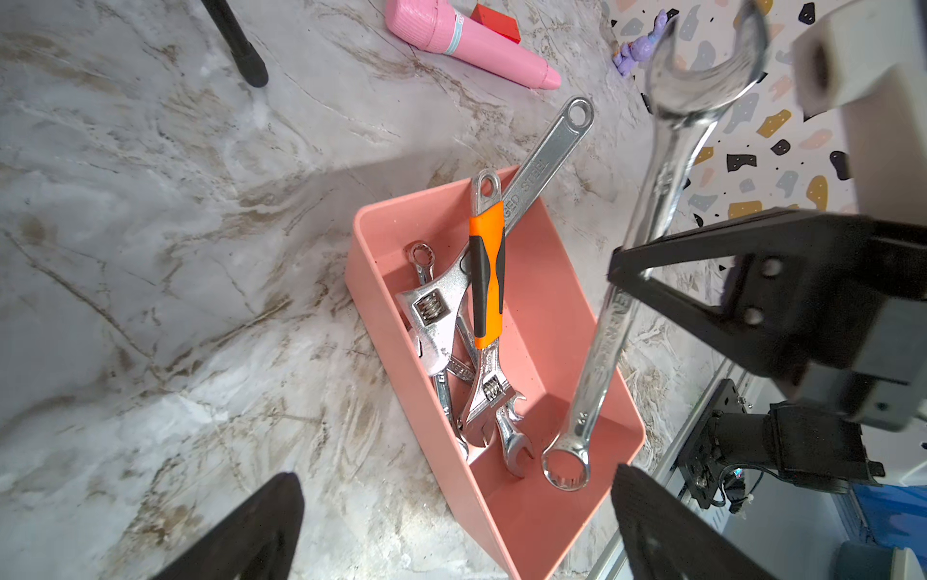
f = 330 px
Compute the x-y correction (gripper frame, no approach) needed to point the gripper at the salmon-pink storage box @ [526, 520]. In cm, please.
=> The alignment correction needed for the salmon-pink storage box @ [526, 520] in the gripper's own frame is 4.9 centimeters to the right and 15.4 centimeters down.
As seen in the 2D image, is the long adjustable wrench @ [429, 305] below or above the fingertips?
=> The long adjustable wrench @ [429, 305] appears above the fingertips in the 2D image.
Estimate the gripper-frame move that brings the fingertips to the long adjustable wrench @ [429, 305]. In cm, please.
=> Measured from the fingertips in the gripper's own frame, the long adjustable wrench @ [429, 305] lies 2.2 centimeters to the left, 2.6 centimeters down and 15.5 centimeters forward.
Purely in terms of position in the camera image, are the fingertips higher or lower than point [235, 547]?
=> The fingertips are higher in the camera image.
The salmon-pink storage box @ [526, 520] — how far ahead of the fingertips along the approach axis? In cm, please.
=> The remaining forward travel before the fingers are even with the salmon-pink storage box @ [526, 520] is 8.1 centimeters.
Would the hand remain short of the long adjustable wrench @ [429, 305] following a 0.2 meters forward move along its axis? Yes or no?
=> No.
